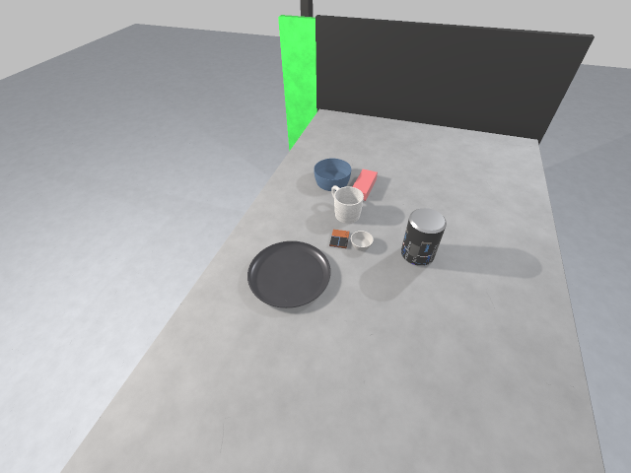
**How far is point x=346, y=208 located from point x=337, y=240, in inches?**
3

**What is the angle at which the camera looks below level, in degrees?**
46

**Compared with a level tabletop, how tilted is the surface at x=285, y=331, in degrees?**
0

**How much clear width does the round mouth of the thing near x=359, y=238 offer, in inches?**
2

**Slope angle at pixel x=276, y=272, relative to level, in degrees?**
0

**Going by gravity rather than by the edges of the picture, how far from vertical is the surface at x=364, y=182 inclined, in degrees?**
89

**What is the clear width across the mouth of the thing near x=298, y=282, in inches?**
7

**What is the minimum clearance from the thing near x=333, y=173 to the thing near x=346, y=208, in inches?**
1

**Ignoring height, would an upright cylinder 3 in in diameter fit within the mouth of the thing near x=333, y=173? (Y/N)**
Y

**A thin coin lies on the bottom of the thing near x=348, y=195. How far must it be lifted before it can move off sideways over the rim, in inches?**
2

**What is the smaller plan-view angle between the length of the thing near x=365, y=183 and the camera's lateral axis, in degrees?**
67

